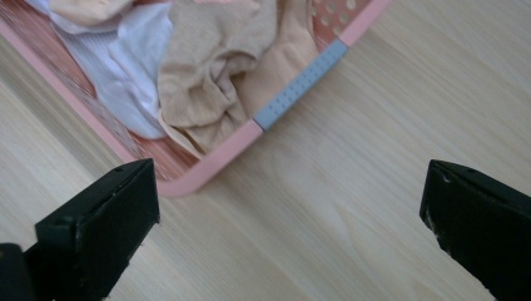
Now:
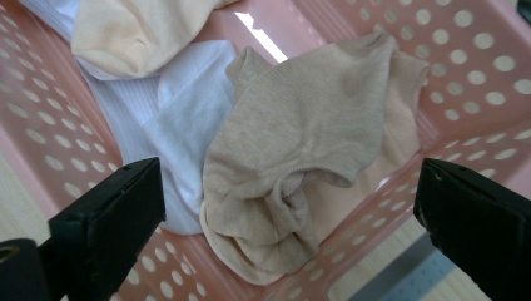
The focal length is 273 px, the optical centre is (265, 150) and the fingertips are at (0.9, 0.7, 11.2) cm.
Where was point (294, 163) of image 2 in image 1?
[217, 53]
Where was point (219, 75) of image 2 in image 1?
[165, 23]
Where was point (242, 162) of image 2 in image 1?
[182, 62]
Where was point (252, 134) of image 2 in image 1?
[187, 43]
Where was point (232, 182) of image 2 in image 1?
[178, 84]
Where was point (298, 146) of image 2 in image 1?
[219, 43]
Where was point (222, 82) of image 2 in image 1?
[167, 27]
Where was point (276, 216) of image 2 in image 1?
[210, 96]
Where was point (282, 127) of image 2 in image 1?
[207, 34]
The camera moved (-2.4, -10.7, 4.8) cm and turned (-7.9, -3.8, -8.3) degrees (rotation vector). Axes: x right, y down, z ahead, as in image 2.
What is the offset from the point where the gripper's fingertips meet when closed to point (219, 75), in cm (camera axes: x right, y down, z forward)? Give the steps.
Match in image 1: (165, 23)
Lens distortion: small
Without the rotation = (165, 23) rotated by (7.9, 3.8, 8.3) degrees = (201, -36)
Shift in y = -36 − 75 = -111 px
Pixels from centre = -36 − 150 = -186 px
Depth = (focal length × move down − pixels from centre × move ahead) ÷ shift = (273 × (-10.7) − (-186) × 4.8) ÷ (-111) = (-2921.1 − (-892.8)) ÷ (-111) = -2028.3 ÷ (-111) = 18.3 cm
Right of the camera = (x − centre x) × depth ÷ focal length = (219 − 265) × 18.3 ÷ 273 = -3.1 cm
Down from the camera = (y − centre y) × depth ÷ focal length = (75 − 150) × 18.3 ÷ 273 = -5.0 cm
From the fingertips = (right, down, depth) − fingertips = (-3.1, -5.0, 18.3) − (0.9, 0.7, 11.2) = (-4.0, -5.7, 7.1) cm
Between the fingers? no
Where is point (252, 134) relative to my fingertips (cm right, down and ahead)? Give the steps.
Match in image 1: (187, 43)
Lens distortion: small
Without the rotation = (187, 43) rotated by (7.9, 3.8, 8.3) degrees = (221, -11)
Shift in y = -11 − 134 = -145 px
Pixels from centre = -11 − 150 = -161 px
Depth = (focal length × move down − pixels from centre × move ahead) ÷ shift = (273 × (-10.7) − (-161) × 4.8) ÷ (-145) = (-2921.1 − (-772.8)) ÷ (-145) = -2148.3 ÷ (-145) = 14.8 cm
Right of the camera = (x − centre x) × depth ÷ focal length = (252 − 265) × 14.8 ÷ 273 = -0.7 cm
Down from the camera = (y − centre y) × depth ÷ focal length = (134 − 150) × 14.8 ÷ 273 = -0.9 cm
From the fingertips = (right, down, depth) − fingertips = (-0.7, -0.9, 14.8) − (0.9, 0.7, 11.2) = (-1.6, -1.6, 3.6) cm
Between the fingers? no
